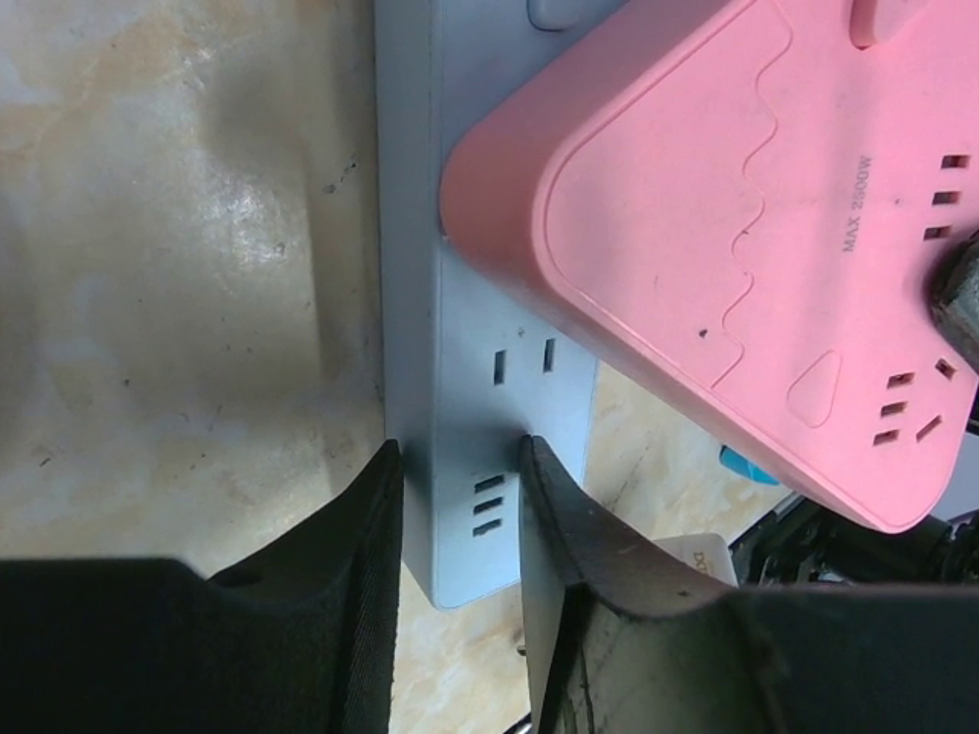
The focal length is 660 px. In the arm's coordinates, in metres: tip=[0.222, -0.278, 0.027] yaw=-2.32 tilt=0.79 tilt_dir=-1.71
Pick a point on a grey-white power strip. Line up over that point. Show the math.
Grey-white power strip: at (491, 378)
Spot straight below the gripper: (463, 452)
Offset right in the picture ~ -0.001 m
Offset up in the picture ~ 0.023 m
Picture right, in the arm's axes = (cos(yaw), sin(yaw)) = (cos(-2.32), sin(-2.32)) = (-0.681, -0.732)
Picture up, in the arm's axes = (-sin(yaw), cos(yaw)) = (0.732, -0.681)
Move = offset right * picture right + offset up * picture up = -0.001 * (-0.681, -0.732) + 0.023 * (0.732, -0.681) = (0.018, -0.015) m
Target = tip + move = (0.222, -0.278) + (0.018, -0.015) = (0.240, -0.293) m
Distance to move = sqrt(0.018**2 + (-0.015)**2) = 0.023 m
Lined up before the move (within 0.02 m)? 0.023 >= 0.02, so no
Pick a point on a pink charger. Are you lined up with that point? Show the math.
Pink charger: at (716, 191)
Spot straight below the gripper: (463, 452)
Offset right in the picture ~ 0.012 m
Offset up in the picture ~ 0.063 m
Picture right, in the arm's axes = (cos(yaw), sin(yaw)) = (cos(-2.32), sin(-2.32)) = (-0.681, -0.732)
Picture up, in the arm's axes = (-sin(yaw), cos(yaw)) = (0.732, -0.681)
Move = offset right * picture right + offset up * picture up = 0.012 * (-0.681, -0.732) + 0.063 * (0.732, -0.681) = (0.038, -0.052) m
Target = tip + move = (0.222, -0.278) + (0.038, -0.052) = (0.260, -0.330) m
Distance to move = sqrt(0.038**2 + (-0.052)**2) = 0.064 m
Lined up (within 0.02 m)? 0.064 >= 0.02, so no
